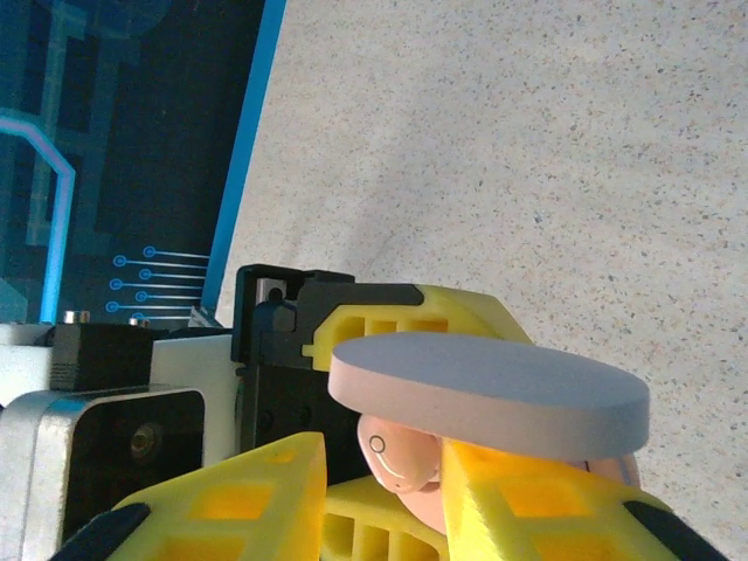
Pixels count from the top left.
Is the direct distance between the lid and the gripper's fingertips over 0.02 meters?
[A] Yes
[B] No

A

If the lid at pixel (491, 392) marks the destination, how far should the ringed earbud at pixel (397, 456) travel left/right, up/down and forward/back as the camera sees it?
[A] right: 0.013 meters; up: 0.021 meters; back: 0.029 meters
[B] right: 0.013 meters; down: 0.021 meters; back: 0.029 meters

A

